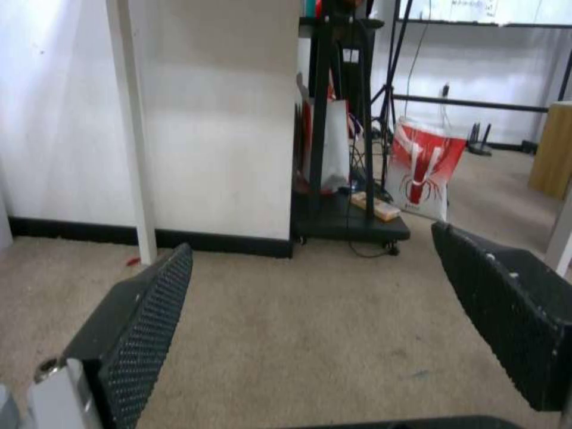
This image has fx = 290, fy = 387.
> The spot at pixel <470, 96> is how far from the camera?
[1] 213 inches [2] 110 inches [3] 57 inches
2
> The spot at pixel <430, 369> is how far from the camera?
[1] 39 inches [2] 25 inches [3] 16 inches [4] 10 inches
2
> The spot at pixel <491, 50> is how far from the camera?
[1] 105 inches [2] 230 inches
1
